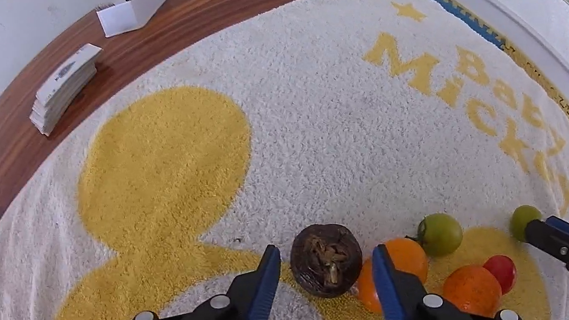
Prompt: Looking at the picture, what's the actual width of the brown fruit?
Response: 4 centimetres

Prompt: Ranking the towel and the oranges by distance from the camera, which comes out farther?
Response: The towel

